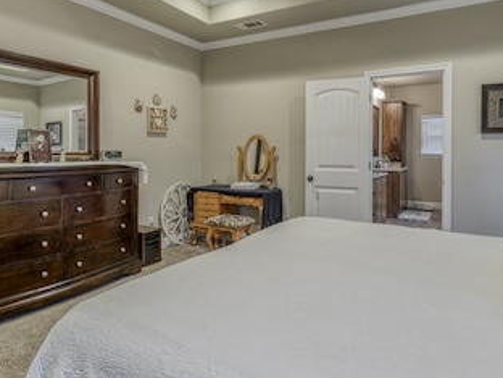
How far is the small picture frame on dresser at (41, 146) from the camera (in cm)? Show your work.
Edges: (40, 129), (40, 162)
Real span ~ 28.0 cm
Span in pixels = 162 - 129 = 33 px
Focal length ~ 390 px
Depth = focal length * real span / span in pixels = 390 * 28.0 / 33 = 330.9 cm
